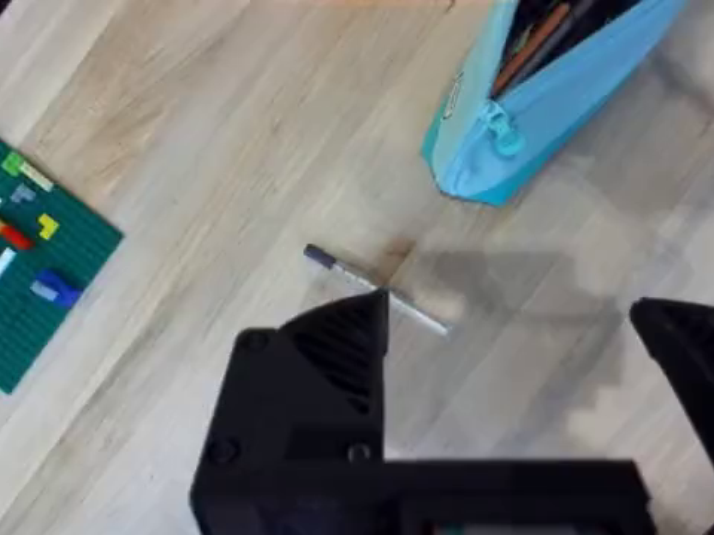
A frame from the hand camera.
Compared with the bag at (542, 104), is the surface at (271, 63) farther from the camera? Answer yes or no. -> yes
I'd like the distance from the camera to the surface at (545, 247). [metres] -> 0.399
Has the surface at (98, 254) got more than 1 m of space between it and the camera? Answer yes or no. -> no
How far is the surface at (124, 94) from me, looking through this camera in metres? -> 0.464
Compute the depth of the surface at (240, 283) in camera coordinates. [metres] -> 0.433
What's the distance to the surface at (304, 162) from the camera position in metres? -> 0.433
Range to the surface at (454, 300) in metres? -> 0.406
